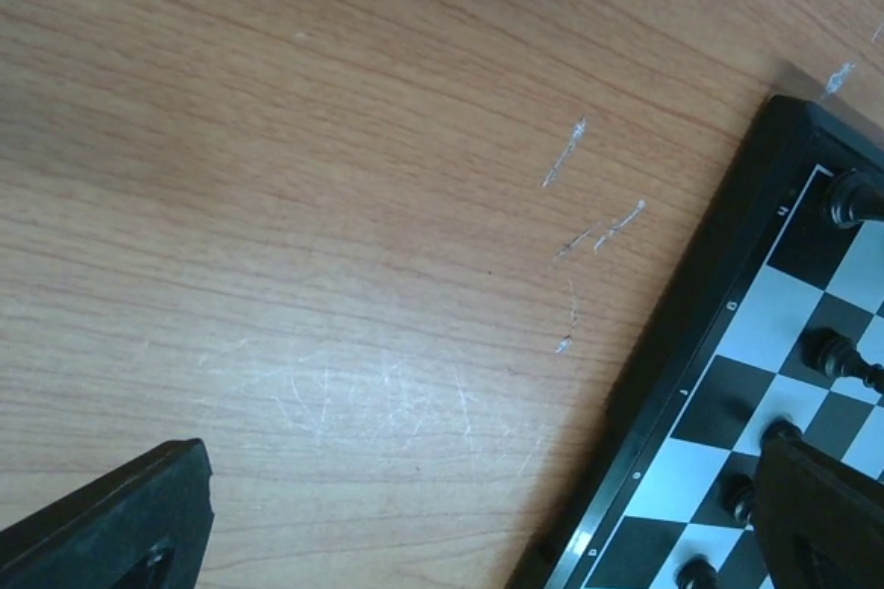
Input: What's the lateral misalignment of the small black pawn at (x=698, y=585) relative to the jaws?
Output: I need to move sideways to line up with the small black pawn at (x=698, y=585), and the move is 3.1 inches to the right.
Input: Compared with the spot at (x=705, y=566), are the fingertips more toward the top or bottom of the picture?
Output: The fingertips are closer to the top edge than the spot at (x=705, y=566).
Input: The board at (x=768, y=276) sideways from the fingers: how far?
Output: The arm's lateral step to align the jaws with the board is 3.5 inches to the right.
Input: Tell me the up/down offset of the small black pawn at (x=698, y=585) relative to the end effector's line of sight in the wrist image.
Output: The gripper-frame vertical offset from the gripper line to the small black pawn at (x=698, y=585) comes out to 5.0 inches down.
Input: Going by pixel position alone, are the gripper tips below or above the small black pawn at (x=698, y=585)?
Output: The gripper tips appear above the small black pawn at (x=698, y=585) in the picture.
